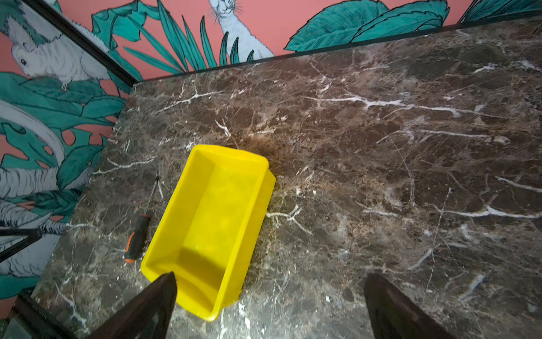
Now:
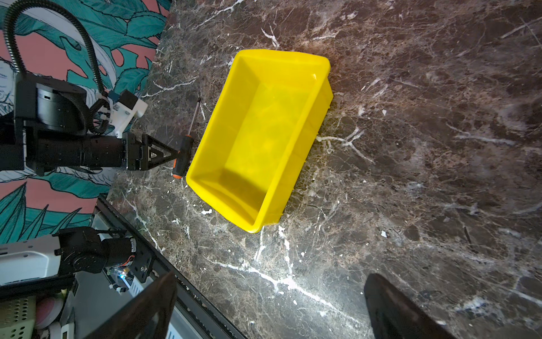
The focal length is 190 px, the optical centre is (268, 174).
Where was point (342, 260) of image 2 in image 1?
[298, 331]
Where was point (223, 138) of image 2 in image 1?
[181, 219]
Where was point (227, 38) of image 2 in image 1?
[185, 125]
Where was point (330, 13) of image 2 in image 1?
[268, 115]
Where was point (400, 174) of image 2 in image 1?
[332, 243]
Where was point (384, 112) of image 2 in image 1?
[314, 192]
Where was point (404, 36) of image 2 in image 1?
[320, 136]
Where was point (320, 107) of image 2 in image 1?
[265, 191]
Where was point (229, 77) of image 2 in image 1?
[187, 165]
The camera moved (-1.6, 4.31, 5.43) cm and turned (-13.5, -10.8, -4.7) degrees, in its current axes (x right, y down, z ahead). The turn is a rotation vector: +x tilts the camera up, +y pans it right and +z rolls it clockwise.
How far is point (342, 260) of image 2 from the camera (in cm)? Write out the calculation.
In image 1: (298, 331)
Lens distortion: small, but non-square pixels can throw off triangulation
Depth ~ 26.2 cm
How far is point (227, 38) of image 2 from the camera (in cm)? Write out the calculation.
In image 1: (185, 125)
Lens distortion: small, but non-square pixels can throw off triangulation
Depth ~ 47.3 cm
